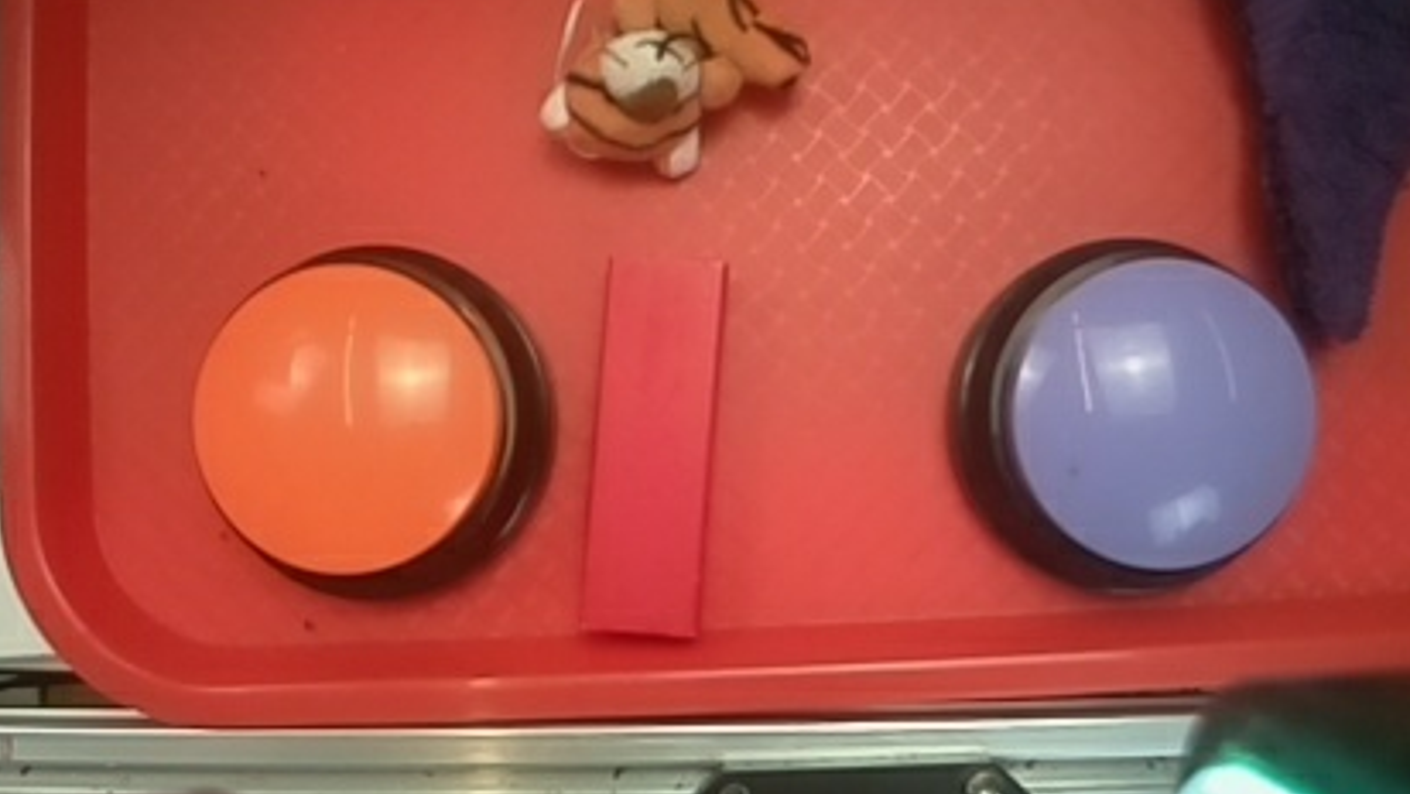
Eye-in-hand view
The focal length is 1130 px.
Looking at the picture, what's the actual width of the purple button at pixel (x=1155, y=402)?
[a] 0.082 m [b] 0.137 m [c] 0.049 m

[a]

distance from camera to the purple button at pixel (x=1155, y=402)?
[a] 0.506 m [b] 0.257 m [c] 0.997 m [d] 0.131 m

[b]

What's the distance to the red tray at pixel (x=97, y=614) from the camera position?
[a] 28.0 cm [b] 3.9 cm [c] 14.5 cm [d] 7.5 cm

[a]

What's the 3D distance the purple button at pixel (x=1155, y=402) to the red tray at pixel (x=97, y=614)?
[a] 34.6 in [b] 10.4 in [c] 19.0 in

[b]

